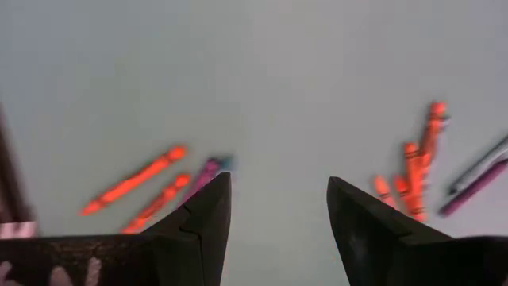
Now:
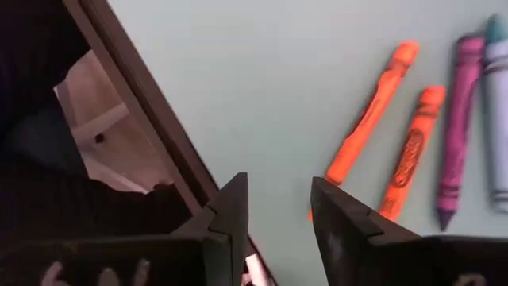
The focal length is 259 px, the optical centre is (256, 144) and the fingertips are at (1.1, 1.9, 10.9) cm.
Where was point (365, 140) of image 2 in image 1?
[132, 187]
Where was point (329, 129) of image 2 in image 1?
[112, 172]
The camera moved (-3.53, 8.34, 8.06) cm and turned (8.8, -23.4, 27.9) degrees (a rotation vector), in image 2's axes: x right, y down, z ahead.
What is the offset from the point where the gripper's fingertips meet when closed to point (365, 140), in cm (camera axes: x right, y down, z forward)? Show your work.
In image 1: (132, 187)
Lens distortion: small
With the camera's turn undone = (132, 187) rotated by (-8.8, 23.4, -27.9) degrees = (281, 250)
Shift in y = 250 - 140 = 110 px
Pixels from centre = 250 - 144 = 106 px
Depth = (focal length * move down - pixels from centre * move ahead) / shift = (259 * 8.34 - 106 * 8.06) / 110 = (2160.06 - 854.36) / 110 = 1305.7 / 110 = 11.9 cm
Right of the camera = (x - centre x) * depth / focal length = (365 - 256) * 11.9 / 259 = 5.0 cm
Down from the camera = (y - centre y) * depth / focal length = (140 - 144) * 11.9 / 259 = -0.2 cm
From the fingertips = (right, down, depth) - fingertips = (5.0, -0.2, 11.9) - (1.1, 1.9, 10.9) = (3.9, -2.1, 1.0) cm
Would the fingertips close on that exact spot? no
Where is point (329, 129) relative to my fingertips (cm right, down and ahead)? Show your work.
In image 1: (112, 172)
Lens distortion: small
With the camera's turn undone = (112, 172) rotated by (-8.8, 23.4, -27.9) degrees = (259, 243)
Shift in y = 243 - 129 = 114 px
Pixels from centre = 243 - 144 = 99 px
Depth = (focal length * move down - pixels from centre * move ahead) / shift = (259 * 8.34 - 99 * 8.06) / 114 = (2160.06 - 797.94) / 114 = 1362.12 / 114 = 11.9 cm
Right of the camera = (x - centre x) * depth / focal length = (329 - 256) * 11.9 / 259 = 3.4 cm
Down from the camera = (y - centre y) * depth / focal length = (129 - 144) * 11.9 / 259 = -0.7 cm
From the fingertips = (right, down, depth) - fingertips = (3.4, -0.7, 11.9) - (1.1, 1.9, 10.9) = (2.3, -2.6, 1.0) cm
Would the fingertips close on that exact spot? no
